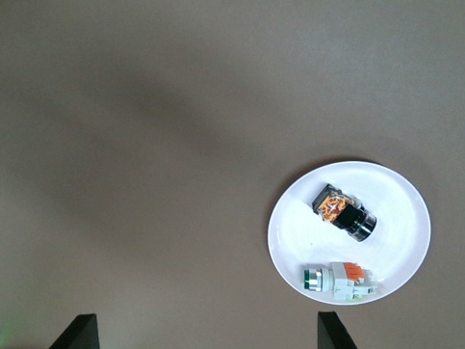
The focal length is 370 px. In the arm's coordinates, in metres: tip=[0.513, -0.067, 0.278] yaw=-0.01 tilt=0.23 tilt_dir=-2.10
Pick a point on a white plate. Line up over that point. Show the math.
White plate: pixel (303, 242)
Where the gripper would land: (249, 159)
Gap right in the image ≈ 0.068 m
Gap up in the image ≈ -0.101 m
Image right, in the arm's axes = (cos(yaw), sin(yaw)) = (cos(-0.01), sin(-0.01)) = (1.000, -0.010)
Image up, in the arm's axes = (-sin(yaw), cos(yaw)) = (0.010, 1.000)
Move = gap right × image right + gap up × image up = 0.068 × (1.000, -0.010) + (-0.101) × (0.010, 1.000) = (0.067, -0.102) m
Goal = tip + move = (0.513, -0.067) + (0.067, -0.102) = (0.580, -0.169) m
Length of the move = √(0.067² + (-0.102)²) = 0.122 m
Lined up to begin with (within 0.02 m)? 0.122 ≥ 0.02, so no
